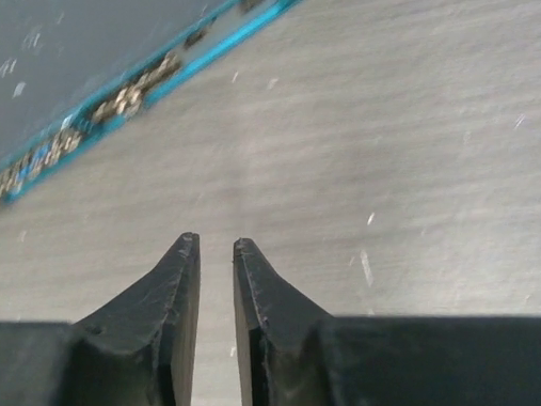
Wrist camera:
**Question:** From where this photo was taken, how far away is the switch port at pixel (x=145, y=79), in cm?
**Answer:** 23.9

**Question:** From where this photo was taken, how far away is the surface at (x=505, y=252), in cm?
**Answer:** 23.7

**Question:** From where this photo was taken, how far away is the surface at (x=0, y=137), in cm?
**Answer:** 22.9

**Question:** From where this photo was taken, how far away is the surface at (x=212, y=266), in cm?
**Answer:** 25.6

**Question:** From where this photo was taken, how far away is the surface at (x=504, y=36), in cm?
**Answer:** 24.0

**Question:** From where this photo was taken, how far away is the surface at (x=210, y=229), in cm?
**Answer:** 25.7

